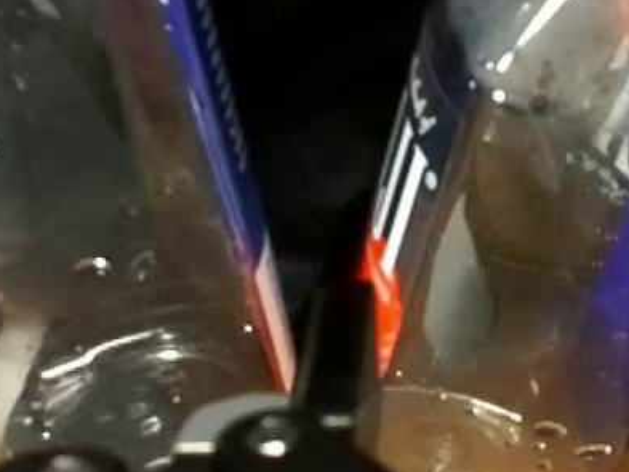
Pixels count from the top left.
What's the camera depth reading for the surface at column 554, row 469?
That's 10.0 inches.

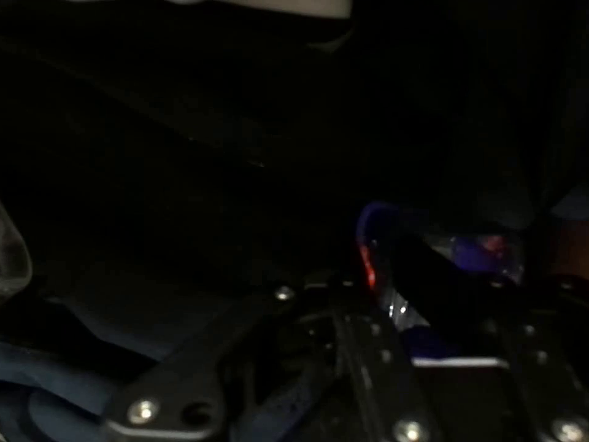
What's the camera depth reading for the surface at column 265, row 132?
That's 6.1 inches.

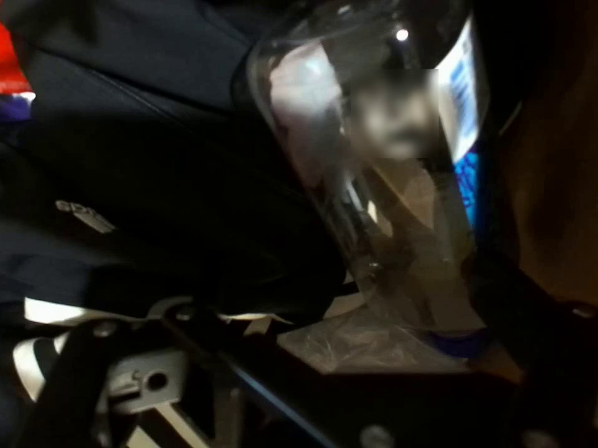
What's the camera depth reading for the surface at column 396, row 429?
That's 2.9 inches.

